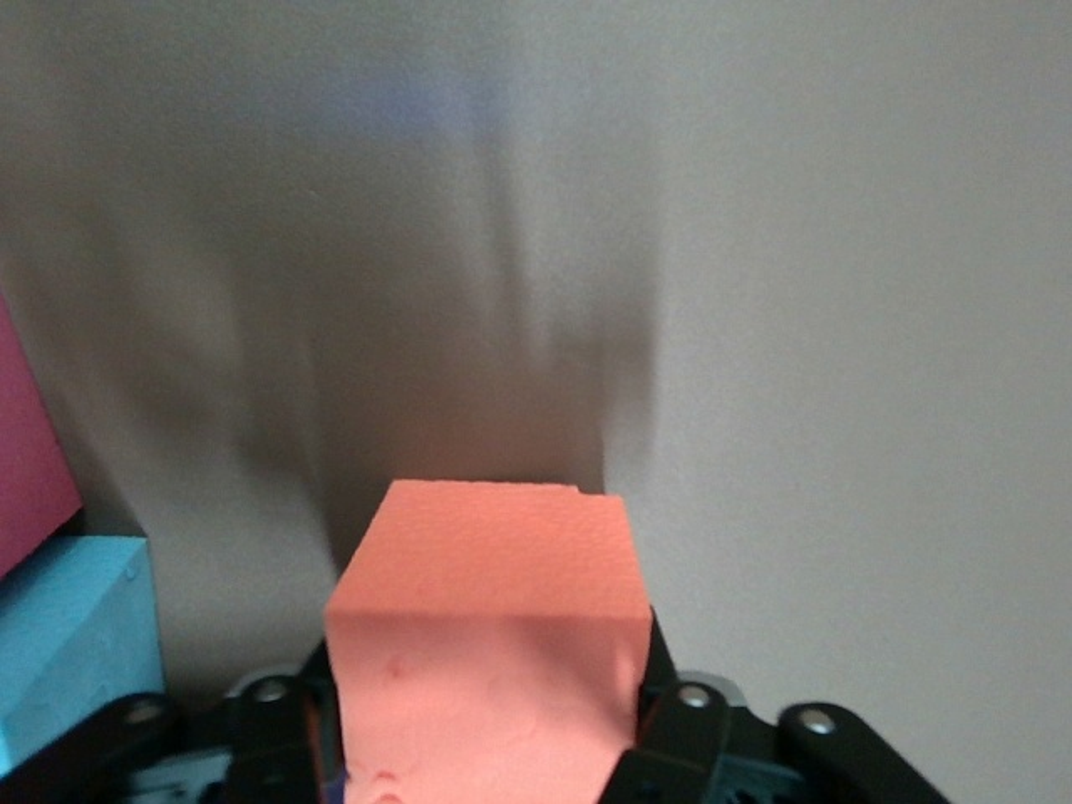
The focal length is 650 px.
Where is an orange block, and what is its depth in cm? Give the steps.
Location: (489, 615)
Endpoints: (327, 642), (647, 642)
Size in the image = 647 - 327 = 320 px
Real size ≈ 5.7 cm
Depth = focal length * real size / size in the image = 650 * 5.7 / 320 = 11.6 cm
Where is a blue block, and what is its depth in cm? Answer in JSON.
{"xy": [79, 645], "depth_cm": 13.5}
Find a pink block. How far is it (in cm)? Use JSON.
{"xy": [39, 494], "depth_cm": 14.6}
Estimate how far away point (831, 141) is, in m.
0.15
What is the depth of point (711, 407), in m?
0.17
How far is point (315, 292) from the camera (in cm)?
14.9
